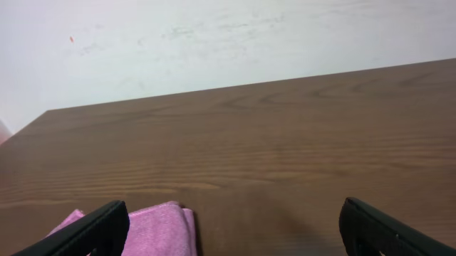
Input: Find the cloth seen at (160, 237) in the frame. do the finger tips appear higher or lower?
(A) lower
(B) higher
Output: B
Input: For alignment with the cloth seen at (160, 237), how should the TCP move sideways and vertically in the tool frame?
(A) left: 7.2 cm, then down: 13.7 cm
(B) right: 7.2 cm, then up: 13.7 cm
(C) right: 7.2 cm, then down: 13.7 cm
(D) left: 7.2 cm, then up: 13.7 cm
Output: A
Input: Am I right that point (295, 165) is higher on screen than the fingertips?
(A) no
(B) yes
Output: B
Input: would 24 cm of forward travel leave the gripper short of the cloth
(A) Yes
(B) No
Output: B
